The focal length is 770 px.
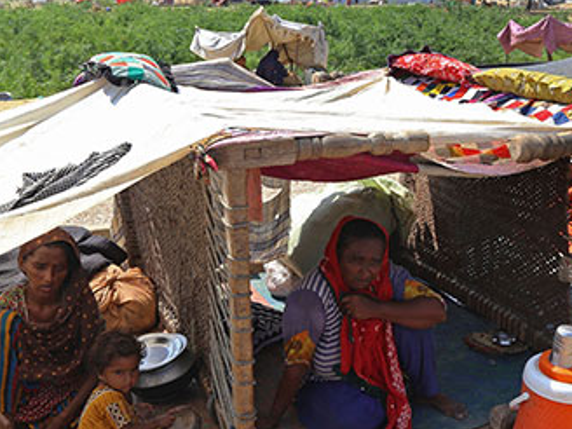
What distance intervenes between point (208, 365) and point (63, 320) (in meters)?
0.73

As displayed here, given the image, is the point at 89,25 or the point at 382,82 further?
the point at 89,25

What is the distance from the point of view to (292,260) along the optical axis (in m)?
5.04

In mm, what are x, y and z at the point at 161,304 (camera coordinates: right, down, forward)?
(-742, 546, 4766)

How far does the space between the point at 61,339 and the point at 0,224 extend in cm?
85

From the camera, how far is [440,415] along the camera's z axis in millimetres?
3706

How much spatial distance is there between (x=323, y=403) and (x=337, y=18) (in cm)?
2694

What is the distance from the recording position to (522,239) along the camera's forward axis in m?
4.46

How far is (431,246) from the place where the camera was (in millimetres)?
5443

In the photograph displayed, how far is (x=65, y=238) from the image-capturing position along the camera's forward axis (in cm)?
365

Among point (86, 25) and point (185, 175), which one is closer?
point (185, 175)

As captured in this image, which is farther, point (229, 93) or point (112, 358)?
point (229, 93)

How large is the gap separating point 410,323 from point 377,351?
22cm

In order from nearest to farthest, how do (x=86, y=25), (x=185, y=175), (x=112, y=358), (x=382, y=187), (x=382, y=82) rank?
(x=112, y=358)
(x=185, y=175)
(x=382, y=82)
(x=382, y=187)
(x=86, y=25)

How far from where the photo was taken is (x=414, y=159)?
4023 mm

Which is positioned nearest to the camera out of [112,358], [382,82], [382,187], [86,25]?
[112,358]

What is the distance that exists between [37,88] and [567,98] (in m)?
12.7

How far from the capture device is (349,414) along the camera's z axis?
3.42 metres

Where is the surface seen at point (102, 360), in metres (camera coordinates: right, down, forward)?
(-0.75, 0.61, 3.29)

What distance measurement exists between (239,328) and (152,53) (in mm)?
18436

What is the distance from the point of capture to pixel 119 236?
217 inches

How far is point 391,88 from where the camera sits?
15.1ft

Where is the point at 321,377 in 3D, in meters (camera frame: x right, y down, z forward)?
(0.17, 0.76, 3.58)
